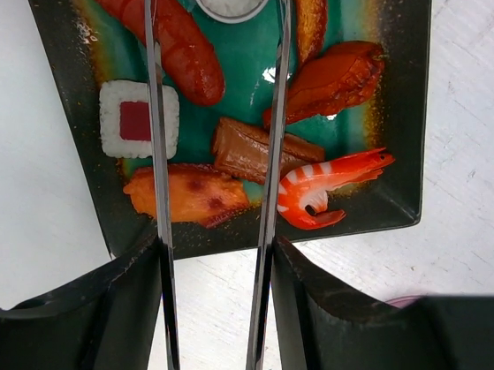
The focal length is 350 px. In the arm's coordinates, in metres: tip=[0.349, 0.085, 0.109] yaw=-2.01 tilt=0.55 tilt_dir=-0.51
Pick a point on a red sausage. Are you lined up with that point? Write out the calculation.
Red sausage: pixel (189, 61)
Where the gripper would land: (217, 194)
Error right in the image ≈ -0.013 m
Error up in the image ≈ 0.075 m
Image right, in the arm's axes = (cos(yaw), sin(yaw)) = (cos(-2.01), sin(-2.01)) = (-0.425, -0.905)
Image up, in the arm's axes = (-sin(yaw), cos(yaw)) = (0.905, -0.425)
Move = error right × image right + error up × image up = -0.013 × (-0.425, -0.905) + 0.075 × (0.905, -0.425) = (0.073, -0.020) m
New position = tip + move = (0.349, 0.085) + (0.073, -0.020) = (0.422, 0.065) m
Distance to move = √(0.073² + (-0.020)²) = 0.076 m
Lined up (within 0.02 m)? 0.076 ≥ 0.02, so no
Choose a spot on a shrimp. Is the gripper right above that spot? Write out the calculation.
Shrimp: pixel (305, 187)
Where the gripper would land: (217, 194)
Error right in the image ≈ 0.051 m
Error up in the image ≈ 0.006 m
Image right, in the arm's axes = (cos(yaw), sin(yaw)) = (cos(-2.01), sin(-2.01)) = (-0.425, -0.905)
Image up, in the arm's axes = (-sin(yaw), cos(yaw)) = (0.905, -0.425)
Move = error right × image right + error up × image up = 0.051 × (-0.425, -0.905) + 0.006 × (0.905, -0.425) = (-0.016, -0.049) m
New position = tip + move = (0.349, 0.085) + (-0.016, -0.049) = (0.333, 0.036) m
Distance to move = √((-0.016)² + (-0.049)²) = 0.052 m
Lined up (within 0.02 m)? 0.052 ≥ 0.02, so no
